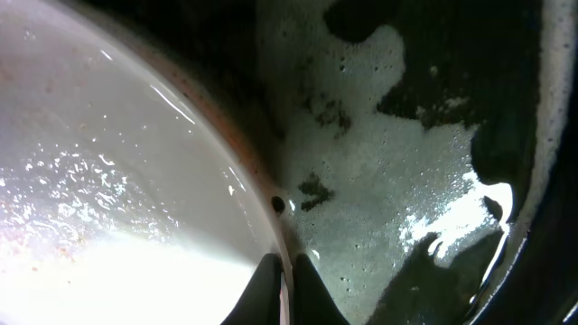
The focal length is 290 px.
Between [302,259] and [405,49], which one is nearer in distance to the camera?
[405,49]

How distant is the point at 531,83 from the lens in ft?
0.216

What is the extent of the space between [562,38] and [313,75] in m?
0.053

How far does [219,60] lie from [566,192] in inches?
3.71

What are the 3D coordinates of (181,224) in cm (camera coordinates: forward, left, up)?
(9.6, 3.4, -2.1)

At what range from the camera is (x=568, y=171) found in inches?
2.83

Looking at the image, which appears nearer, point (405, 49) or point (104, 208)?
point (405, 49)

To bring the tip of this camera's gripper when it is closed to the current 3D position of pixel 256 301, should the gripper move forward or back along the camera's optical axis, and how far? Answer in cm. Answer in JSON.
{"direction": "back", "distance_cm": 3.2}

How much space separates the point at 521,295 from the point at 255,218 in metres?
0.087

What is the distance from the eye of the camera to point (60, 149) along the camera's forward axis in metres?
0.093

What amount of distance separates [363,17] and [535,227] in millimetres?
75

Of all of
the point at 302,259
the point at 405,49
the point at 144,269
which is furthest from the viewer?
the point at 144,269

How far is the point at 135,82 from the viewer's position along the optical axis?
81 millimetres

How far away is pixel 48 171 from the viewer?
0.316 ft

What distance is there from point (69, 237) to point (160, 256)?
3.7 centimetres

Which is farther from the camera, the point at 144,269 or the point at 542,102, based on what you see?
the point at 144,269

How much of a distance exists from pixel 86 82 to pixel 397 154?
0.294ft

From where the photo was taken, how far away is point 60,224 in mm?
106

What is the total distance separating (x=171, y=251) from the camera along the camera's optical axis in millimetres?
103

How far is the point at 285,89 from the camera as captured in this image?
0.241 feet

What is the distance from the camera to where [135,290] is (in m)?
0.116

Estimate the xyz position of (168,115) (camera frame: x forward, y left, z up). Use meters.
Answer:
(0.081, 0.033, 0.013)

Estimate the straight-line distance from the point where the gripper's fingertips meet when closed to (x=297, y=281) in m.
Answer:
0.022

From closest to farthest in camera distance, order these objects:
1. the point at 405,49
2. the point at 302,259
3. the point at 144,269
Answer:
the point at 405,49
the point at 302,259
the point at 144,269

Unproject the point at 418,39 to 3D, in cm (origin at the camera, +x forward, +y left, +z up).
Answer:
(6.5, -3.0, 2.7)

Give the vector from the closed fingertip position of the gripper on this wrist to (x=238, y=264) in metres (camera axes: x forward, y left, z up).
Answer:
(0.006, 0.016, 0.000)

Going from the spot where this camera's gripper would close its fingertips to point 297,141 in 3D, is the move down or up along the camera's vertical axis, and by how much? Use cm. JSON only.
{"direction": "up", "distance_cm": 4.0}
